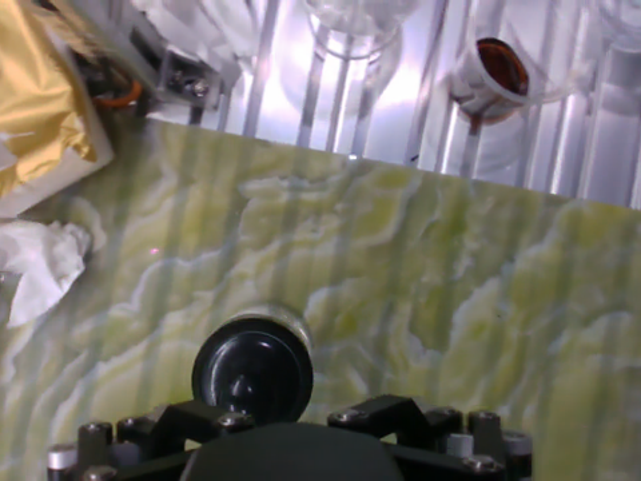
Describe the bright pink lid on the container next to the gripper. The lid on the container next to the gripper is black, not pink.
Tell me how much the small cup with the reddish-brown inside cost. I can't tell its price from the photo.
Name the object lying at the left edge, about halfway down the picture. It is a crumpled piece of white tissue or paper.
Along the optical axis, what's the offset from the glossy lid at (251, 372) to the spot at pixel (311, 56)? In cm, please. roughly 14.5 centimetres
